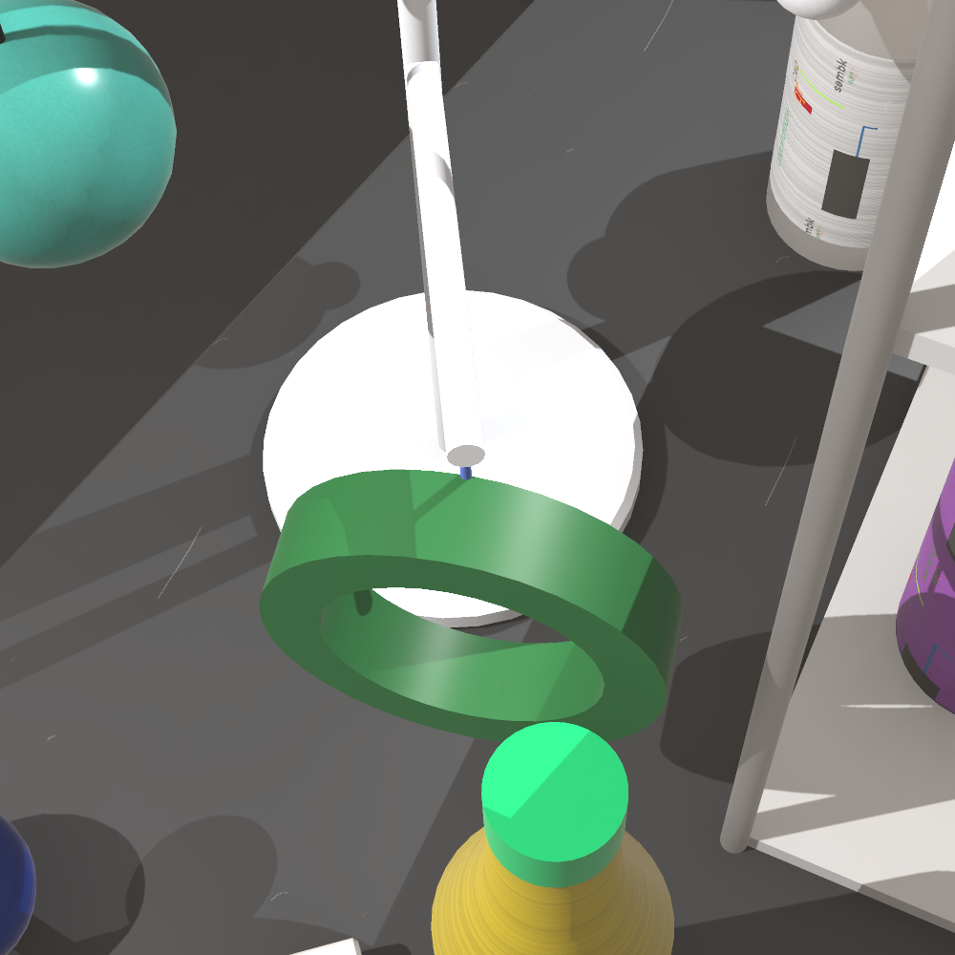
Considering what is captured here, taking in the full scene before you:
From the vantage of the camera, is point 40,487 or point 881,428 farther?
point 40,487

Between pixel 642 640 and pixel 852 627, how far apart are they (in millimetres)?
205

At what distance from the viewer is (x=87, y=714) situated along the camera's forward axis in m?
0.645

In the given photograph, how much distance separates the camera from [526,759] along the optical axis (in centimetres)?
38.7

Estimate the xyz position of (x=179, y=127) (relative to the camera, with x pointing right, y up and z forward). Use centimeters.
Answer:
(-28.5, 33.4, 179.8)

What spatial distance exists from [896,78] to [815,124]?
0.044 m

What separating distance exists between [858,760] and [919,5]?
0.806 ft

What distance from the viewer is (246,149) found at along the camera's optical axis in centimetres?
178.2

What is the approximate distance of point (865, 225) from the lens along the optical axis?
2.302ft

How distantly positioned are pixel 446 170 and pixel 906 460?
0.266m

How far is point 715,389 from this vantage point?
70.2cm

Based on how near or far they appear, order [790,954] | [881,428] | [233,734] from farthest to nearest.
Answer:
[881,428] > [233,734] > [790,954]

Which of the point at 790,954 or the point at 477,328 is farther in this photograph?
the point at 477,328

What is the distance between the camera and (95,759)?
2.088ft

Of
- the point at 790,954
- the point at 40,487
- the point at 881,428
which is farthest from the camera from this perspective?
the point at 40,487

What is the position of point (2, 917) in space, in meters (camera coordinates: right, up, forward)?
(-0.144, -0.133, 0.570)

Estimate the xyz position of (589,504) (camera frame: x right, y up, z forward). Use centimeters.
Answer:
(4.0, -1.0, 66.3)

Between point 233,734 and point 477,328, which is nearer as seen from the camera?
point 233,734

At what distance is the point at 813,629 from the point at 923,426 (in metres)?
0.089

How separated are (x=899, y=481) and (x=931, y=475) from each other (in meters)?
0.012

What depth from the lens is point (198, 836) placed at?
622mm

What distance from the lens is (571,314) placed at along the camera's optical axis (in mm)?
720

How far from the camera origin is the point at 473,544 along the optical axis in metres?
0.444
